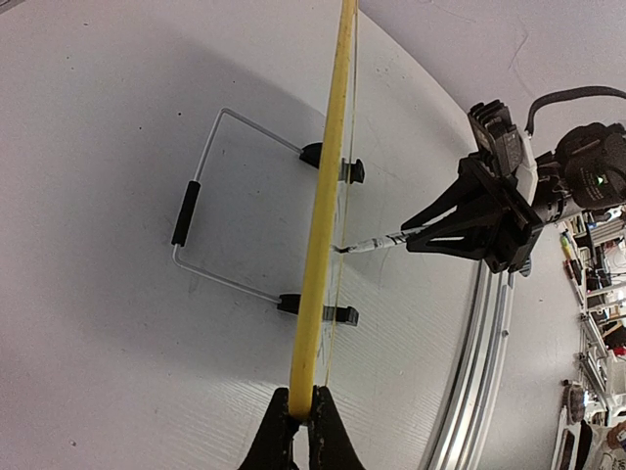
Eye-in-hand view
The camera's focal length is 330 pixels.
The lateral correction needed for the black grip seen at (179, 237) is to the left.
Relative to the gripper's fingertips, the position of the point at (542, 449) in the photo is lower.
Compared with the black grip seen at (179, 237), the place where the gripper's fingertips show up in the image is lower.
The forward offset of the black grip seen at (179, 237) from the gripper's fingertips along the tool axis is 16 cm.
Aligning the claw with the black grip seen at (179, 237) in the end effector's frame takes 10 cm left and 3 cm down.
